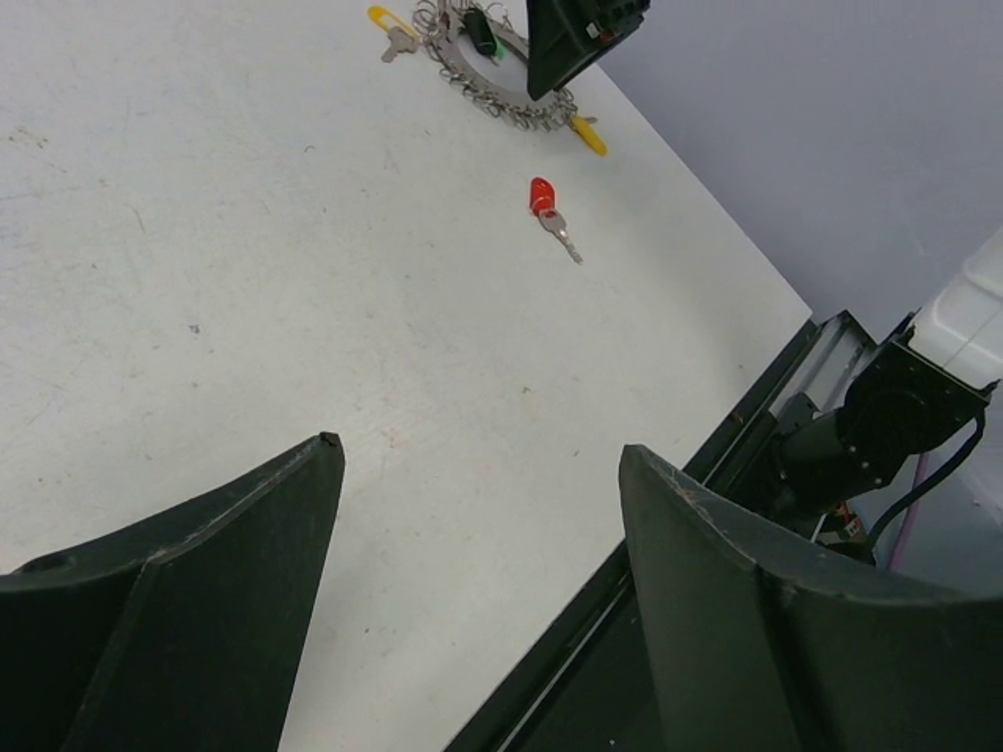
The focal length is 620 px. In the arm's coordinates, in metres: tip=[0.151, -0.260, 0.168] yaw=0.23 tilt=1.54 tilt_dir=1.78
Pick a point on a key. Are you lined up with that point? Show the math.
Key: pixel (552, 220)
Going straight down, the gripper lands at: (298, 613)
Offset right in the picture ≈ 0.132 m
Offset up in the picture ≈ 0.322 m
Picture right, in the arm's axes = (cos(yaw), sin(yaw)) = (cos(0.23), sin(0.23)) = (0.974, 0.228)
Picture up, in the arm's axes = (-sin(yaw), cos(yaw)) = (-0.228, 0.974)
Move = offset right × picture right + offset up × picture up = 0.132 × (0.974, 0.228) + 0.322 × (-0.228, 0.974) = (0.055, 0.344) m
Target = tip + move = (0.151, -0.260) + (0.055, 0.344) = (0.206, 0.084) m
Length of the move = √(0.055² + 0.344²) = 0.348 m
Lined up (within 0.02 m)? 0.348 ≥ 0.02, so no
